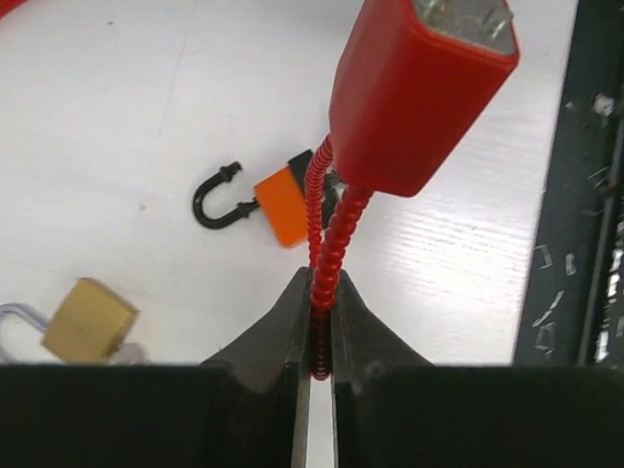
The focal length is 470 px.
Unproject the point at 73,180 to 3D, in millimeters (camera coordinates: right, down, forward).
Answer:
(-155, -35, 309)

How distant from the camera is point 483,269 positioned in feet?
0.874

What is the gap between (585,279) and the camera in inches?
10.71

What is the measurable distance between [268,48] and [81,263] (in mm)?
181

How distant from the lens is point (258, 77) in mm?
295

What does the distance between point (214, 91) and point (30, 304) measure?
7.08 inches

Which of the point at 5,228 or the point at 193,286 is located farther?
the point at 5,228

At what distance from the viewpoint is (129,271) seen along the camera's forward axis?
0.298 metres

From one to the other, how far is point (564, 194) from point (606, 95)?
0.228 ft

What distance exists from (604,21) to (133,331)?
355 millimetres

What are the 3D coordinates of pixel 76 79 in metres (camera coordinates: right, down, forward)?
(-0.158, -0.104, 0.315)

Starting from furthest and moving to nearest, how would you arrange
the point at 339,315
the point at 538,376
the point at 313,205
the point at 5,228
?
the point at 5,228, the point at 313,205, the point at 339,315, the point at 538,376

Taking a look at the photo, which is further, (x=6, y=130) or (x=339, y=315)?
(x=6, y=130)

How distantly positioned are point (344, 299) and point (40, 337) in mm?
266

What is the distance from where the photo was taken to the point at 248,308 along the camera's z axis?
284 mm

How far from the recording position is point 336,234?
3.75 inches

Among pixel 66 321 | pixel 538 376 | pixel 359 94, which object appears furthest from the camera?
pixel 66 321

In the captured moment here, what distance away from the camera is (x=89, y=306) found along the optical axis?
28.4 centimetres

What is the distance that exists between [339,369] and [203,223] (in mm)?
226

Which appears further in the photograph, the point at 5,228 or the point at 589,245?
the point at 5,228

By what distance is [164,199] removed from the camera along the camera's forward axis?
29.8cm

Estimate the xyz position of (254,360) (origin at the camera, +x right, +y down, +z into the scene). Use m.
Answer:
(-0.010, 0.021, 0.079)

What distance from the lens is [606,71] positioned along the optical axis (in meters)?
0.282
